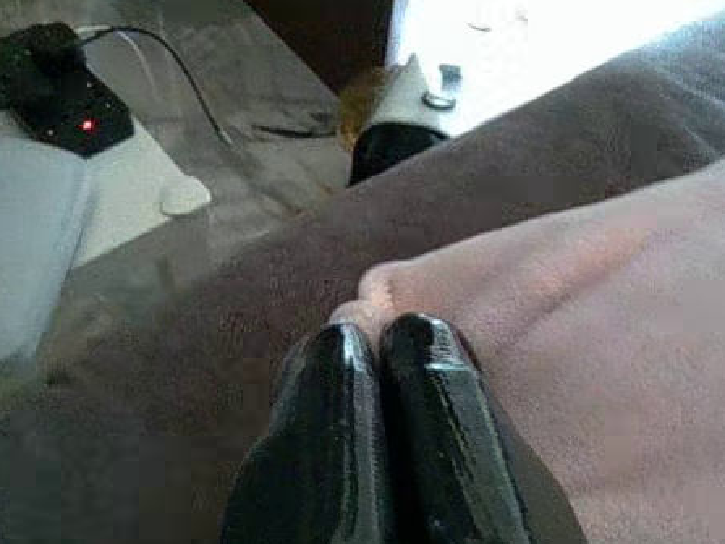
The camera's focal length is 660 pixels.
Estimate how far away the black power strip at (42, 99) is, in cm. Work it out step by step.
Physical size ≈ 9.2 cm
Edge pixels: (17, 116), (88, 68)
Size in pixels = sqrt((88 - 17)^2 + (116 - 68)^2) = 86 px
Depth = focal length * physical size / size in pixels = 660 * 9.2 / 86 = 70.6 cm
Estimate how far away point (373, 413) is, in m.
0.070
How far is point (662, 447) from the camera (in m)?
0.088
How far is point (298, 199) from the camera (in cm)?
109.3
